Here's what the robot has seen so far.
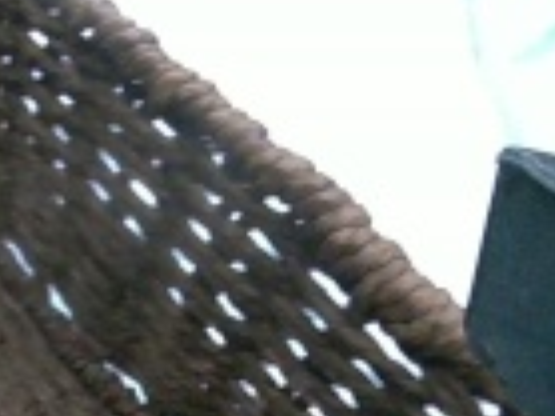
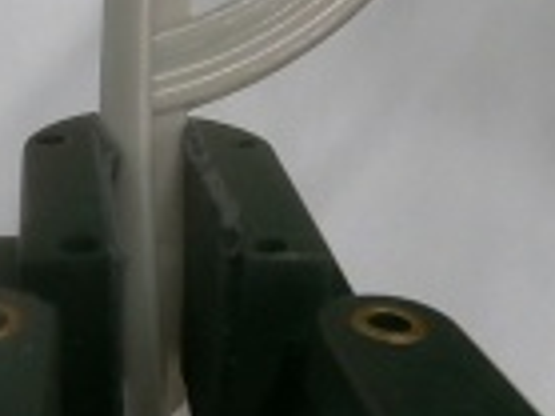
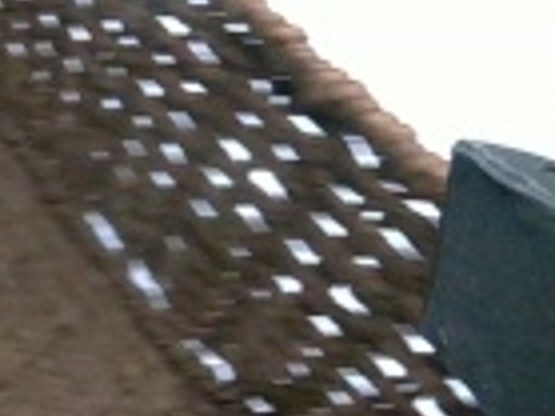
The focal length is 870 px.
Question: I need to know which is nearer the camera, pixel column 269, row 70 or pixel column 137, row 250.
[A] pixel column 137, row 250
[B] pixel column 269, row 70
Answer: [B]

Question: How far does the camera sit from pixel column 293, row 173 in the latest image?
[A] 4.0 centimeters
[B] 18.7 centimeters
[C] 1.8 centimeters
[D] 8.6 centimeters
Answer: [B]

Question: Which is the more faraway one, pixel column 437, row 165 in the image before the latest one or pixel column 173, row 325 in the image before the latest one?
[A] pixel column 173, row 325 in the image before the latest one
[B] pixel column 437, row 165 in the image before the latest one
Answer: [B]

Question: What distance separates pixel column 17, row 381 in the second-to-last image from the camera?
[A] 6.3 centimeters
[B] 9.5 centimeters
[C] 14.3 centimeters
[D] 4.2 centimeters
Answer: [A]

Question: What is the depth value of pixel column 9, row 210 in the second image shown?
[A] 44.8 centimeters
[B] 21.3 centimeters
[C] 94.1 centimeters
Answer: [B]

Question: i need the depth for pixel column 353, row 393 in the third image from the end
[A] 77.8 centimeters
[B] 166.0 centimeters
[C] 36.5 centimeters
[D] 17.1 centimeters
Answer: [D]

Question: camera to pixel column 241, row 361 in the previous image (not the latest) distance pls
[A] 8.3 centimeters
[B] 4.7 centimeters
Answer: [A]

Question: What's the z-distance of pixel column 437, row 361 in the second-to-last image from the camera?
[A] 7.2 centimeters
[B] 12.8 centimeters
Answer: [A]

